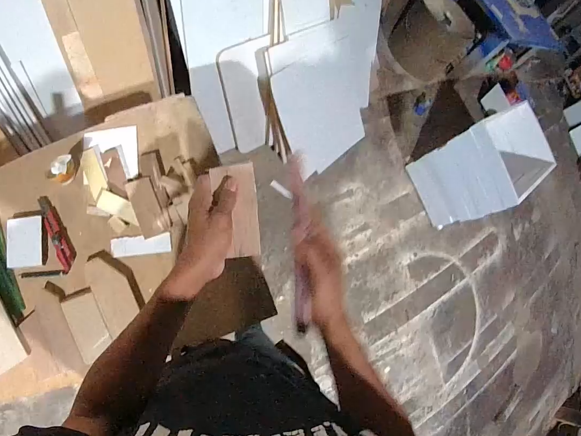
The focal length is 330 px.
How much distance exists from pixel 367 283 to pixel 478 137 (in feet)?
2.860

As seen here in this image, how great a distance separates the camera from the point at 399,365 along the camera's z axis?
5.215ft

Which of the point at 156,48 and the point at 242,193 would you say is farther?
the point at 156,48

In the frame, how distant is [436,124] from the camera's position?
6.630 feet

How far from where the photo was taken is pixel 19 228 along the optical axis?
521mm

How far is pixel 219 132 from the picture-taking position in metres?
1.444

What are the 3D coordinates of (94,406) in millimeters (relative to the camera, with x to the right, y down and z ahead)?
(-216, 220, 286)

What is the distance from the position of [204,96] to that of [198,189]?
0.967 meters

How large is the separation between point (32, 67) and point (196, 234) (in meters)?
1.100

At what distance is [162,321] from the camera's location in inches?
13.89

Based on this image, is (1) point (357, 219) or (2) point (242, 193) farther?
(1) point (357, 219)

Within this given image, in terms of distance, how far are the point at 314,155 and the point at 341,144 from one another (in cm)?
16.9

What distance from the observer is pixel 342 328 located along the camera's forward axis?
1.279ft

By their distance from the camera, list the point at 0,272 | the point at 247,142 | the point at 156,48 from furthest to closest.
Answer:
the point at 247,142, the point at 156,48, the point at 0,272

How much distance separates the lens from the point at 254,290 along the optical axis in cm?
65.5

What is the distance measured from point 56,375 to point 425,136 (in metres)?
2.193

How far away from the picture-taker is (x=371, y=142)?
1.792 meters

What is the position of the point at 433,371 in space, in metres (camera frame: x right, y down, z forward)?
(0.861, 0.834, 1.617)

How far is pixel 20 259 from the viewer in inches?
20.00

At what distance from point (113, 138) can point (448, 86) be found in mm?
2161

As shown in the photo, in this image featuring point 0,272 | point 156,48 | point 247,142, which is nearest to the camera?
point 0,272

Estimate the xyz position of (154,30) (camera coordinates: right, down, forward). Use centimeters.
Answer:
(-48.7, -75.0, 106.8)

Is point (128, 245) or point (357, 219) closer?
point (128, 245)
